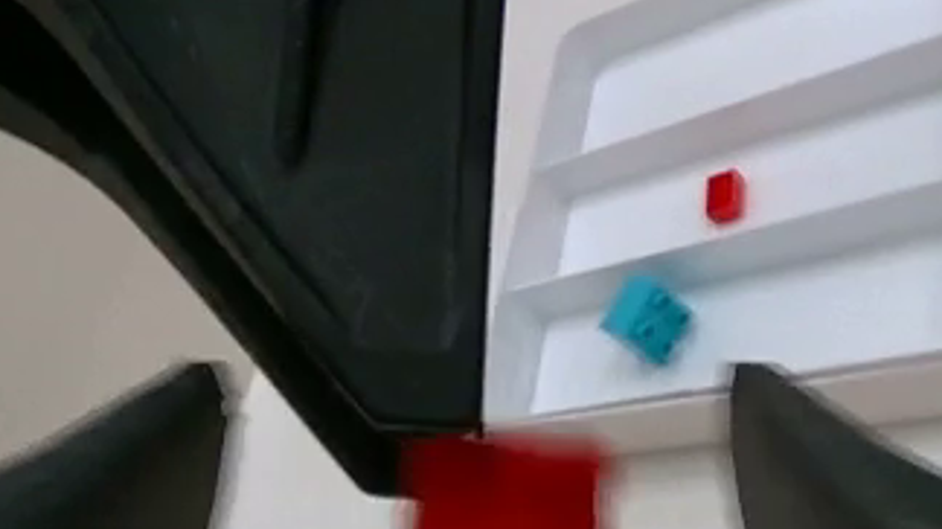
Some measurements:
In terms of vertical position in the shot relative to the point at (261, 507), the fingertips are further up.
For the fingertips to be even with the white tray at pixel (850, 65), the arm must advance 12.8 inches.
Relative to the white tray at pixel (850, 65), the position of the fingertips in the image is lower.
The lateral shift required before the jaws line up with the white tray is 6.5 inches to the right.
